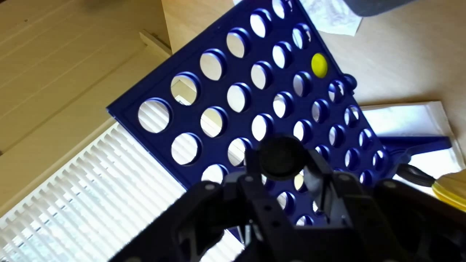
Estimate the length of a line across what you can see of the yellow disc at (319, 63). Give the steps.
Actual span ≈ 2.6 cm
Edge pixels: (319, 53), (319, 77)
Span in pixels = 77 − 53 = 24 px
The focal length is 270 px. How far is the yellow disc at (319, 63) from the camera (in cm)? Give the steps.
Distance from the camera = focal length × actual span ÷ span in pixels = 270 × 2.6 ÷ 24 = 29.2 cm
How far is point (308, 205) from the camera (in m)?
0.261
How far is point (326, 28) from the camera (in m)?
0.328
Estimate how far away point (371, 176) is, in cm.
31.2
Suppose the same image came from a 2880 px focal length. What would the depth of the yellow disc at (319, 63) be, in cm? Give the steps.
Distance from the camera = focal length × actual span ÷ span in pixels = 2880 × 2.6 ÷ 24 = 312.0 cm
